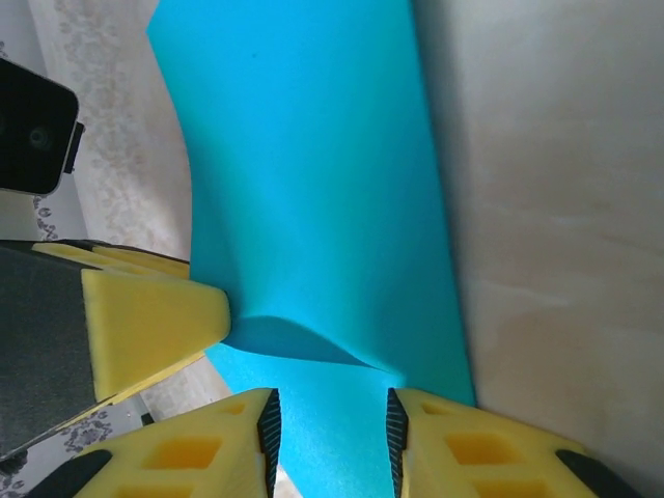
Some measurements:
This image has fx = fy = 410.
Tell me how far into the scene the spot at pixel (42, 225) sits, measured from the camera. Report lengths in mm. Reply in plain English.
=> Along the camera's viewing axis, the spot at pixel (42, 225) is 569 mm out.
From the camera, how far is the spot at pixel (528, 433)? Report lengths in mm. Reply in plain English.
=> The spot at pixel (528, 433) has a depth from the camera of 69 mm.
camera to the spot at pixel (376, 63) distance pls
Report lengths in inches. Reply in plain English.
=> In this image, the depth of the spot at pixel (376, 63) is roughly 3.0 in.
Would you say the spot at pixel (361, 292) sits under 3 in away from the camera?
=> No
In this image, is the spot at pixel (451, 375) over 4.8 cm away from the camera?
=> Yes
